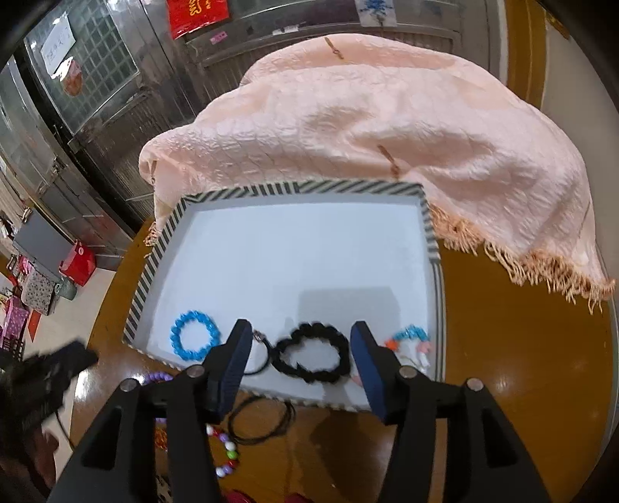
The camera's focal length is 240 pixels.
What's the depth of the tray located at (162, 263) in this frame?
A. 291 mm
B. 172 mm
A. 291 mm

What distance separates the black scrunchie located at (313, 352) from the camera?
A. 439 mm
B. 205 mm
C. 300 mm
D. 140 mm
B. 205 mm

How far is pixel (260, 372) from where the picture was taken?
A. 311 mm
B. 205 mm
B. 205 mm

what's the real distance the black scrunchie located at (313, 352) to the tray located at (162, 263)
A. 235 mm
B. 167 mm
A. 235 mm

What's the spatial distance between pixel (192, 325) and pixel (368, 446)?
A. 364 mm
B. 222 mm
B. 222 mm

What's the length of the vector from pixel (336, 193) to pixel (260, 372)?
A. 1972 mm
B. 447 mm
C. 213 mm
D. 939 mm
C. 213 mm

depth from camera for pixel (336, 193)
A. 272 mm
B. 150 mm
A. 272 mm

Pixel (215, 330) or pixel (204, 407): which one is farther away from the camera?
A. pixel (204, 407)
B. pixel (215, 330)
B. pixel (215, 330)

